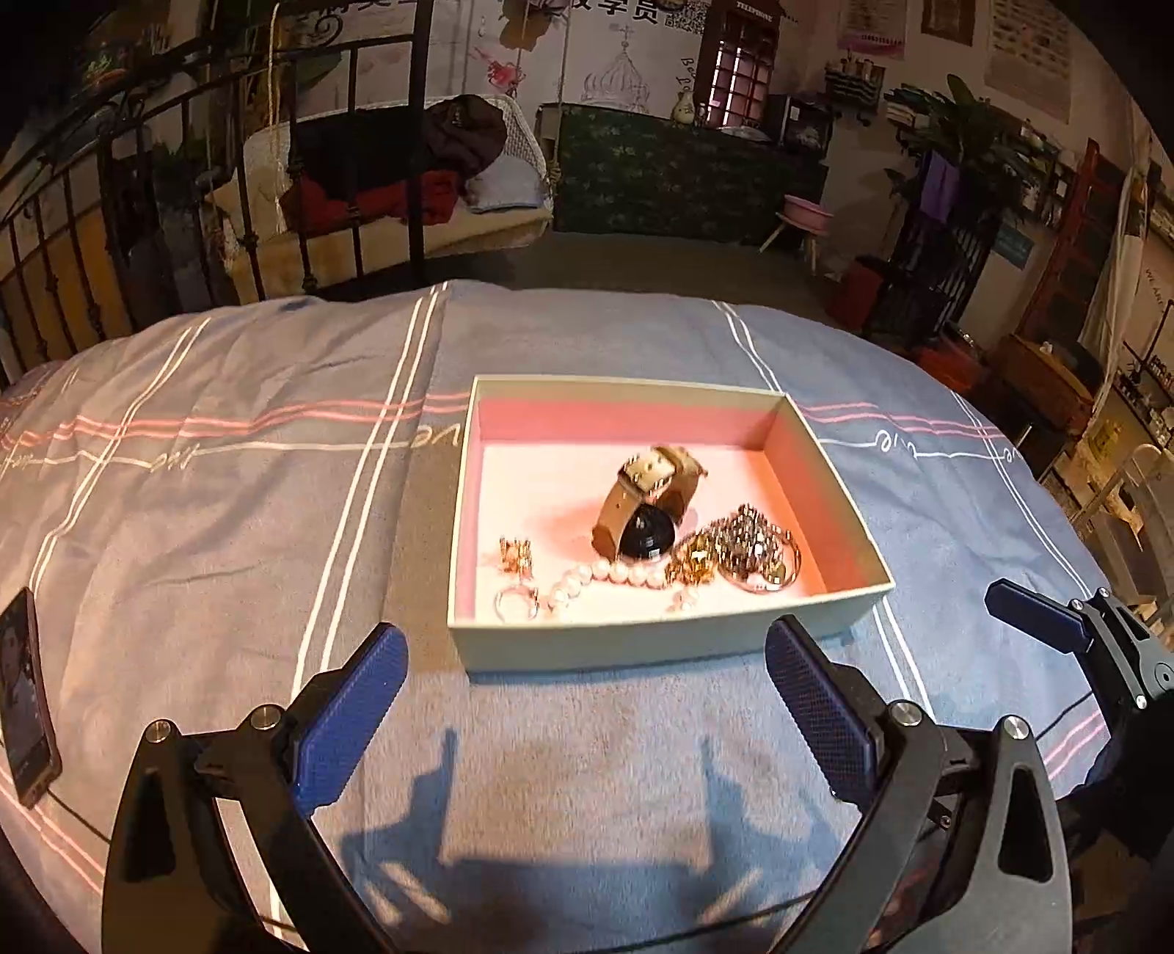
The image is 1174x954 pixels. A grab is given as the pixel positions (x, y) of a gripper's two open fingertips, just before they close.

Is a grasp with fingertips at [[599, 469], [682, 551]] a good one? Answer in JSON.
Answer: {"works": true}

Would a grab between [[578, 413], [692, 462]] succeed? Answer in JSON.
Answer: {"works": false, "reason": "misses"}

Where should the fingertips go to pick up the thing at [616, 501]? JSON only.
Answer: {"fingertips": [[580, 534], [711, 474]]}

